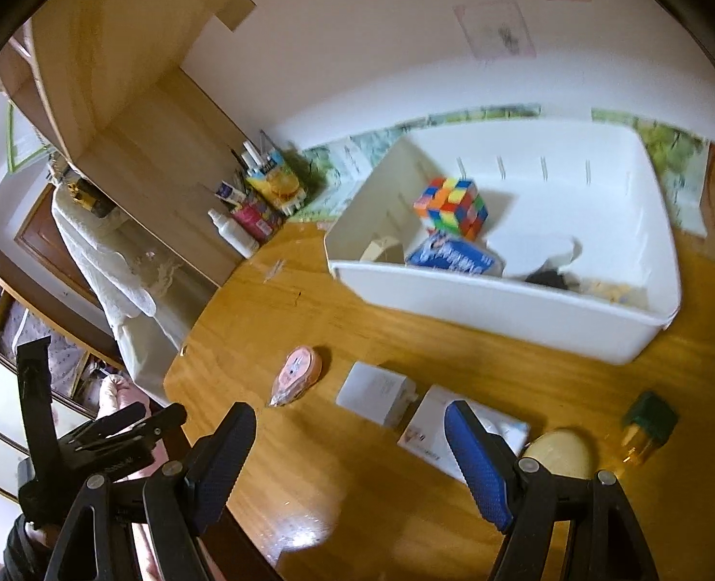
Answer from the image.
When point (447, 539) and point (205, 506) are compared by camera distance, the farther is point (447, 539).
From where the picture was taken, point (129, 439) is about 14 cm away.
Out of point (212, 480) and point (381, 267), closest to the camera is point (212, 480).
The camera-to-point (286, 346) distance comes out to 38 cm.
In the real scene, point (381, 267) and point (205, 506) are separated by 20 cm, point to point.
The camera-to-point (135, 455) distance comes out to 13 cm.
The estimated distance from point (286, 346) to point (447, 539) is 30 cm.
